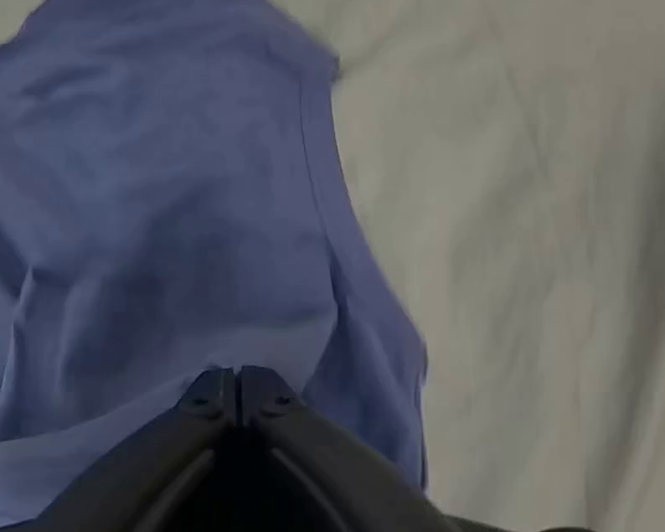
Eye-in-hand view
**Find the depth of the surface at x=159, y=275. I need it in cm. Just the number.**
23.8

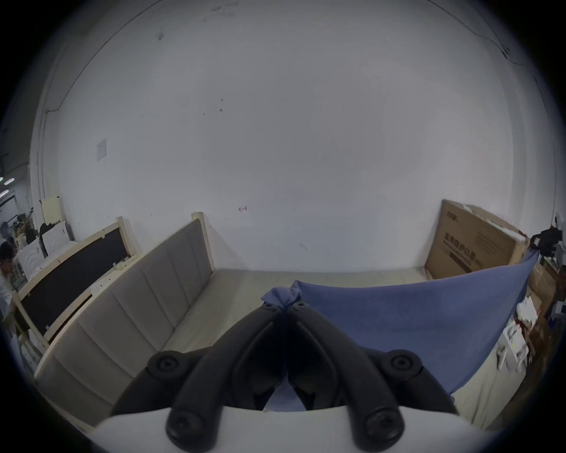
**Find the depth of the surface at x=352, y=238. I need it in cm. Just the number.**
89.7

